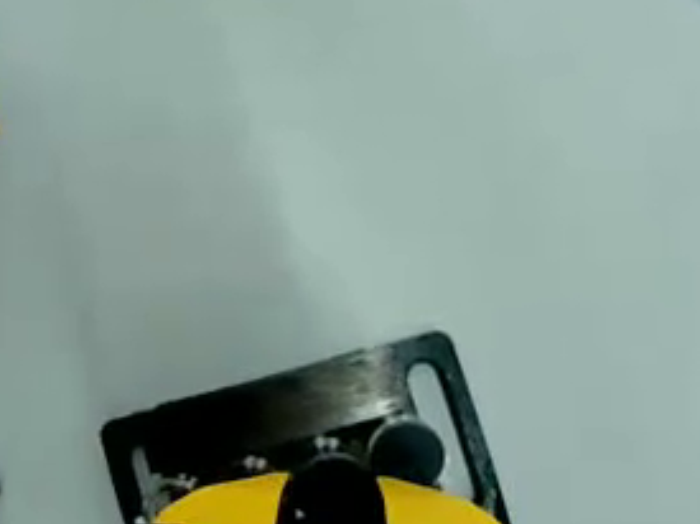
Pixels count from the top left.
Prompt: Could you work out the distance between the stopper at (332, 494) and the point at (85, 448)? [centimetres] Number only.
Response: 11.9

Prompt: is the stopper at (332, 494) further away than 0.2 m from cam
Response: Nope.

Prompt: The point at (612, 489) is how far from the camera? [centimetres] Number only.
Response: 19.2

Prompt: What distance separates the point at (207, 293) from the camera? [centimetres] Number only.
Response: 20.5

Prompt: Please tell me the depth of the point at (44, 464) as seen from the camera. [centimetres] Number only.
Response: 18.3

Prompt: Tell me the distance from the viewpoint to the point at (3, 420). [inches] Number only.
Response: 7.3

